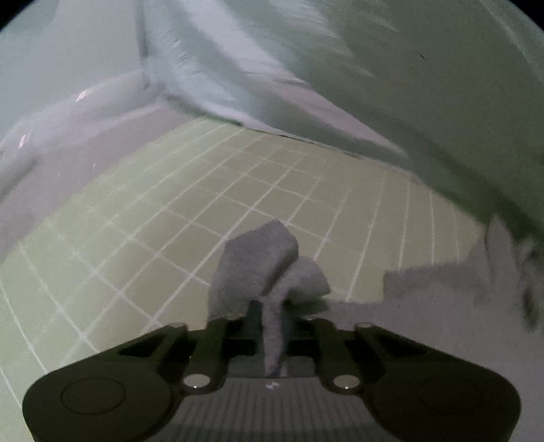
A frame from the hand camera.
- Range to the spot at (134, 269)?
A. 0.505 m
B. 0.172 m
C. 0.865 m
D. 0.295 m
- B
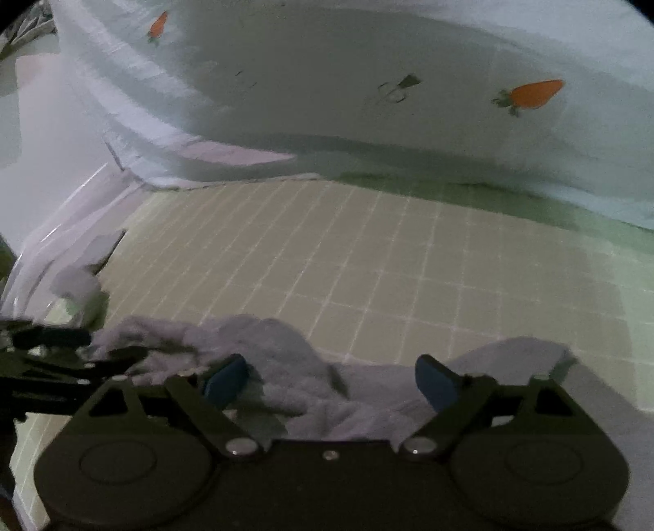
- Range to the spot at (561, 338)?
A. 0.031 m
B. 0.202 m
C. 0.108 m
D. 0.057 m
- B
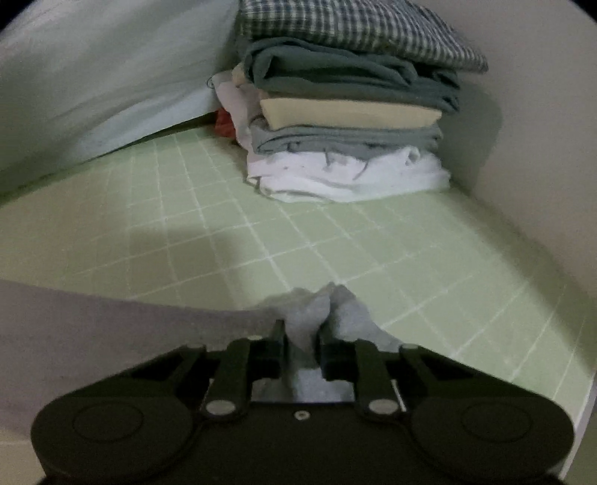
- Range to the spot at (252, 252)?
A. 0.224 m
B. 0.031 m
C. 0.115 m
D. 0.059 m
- A
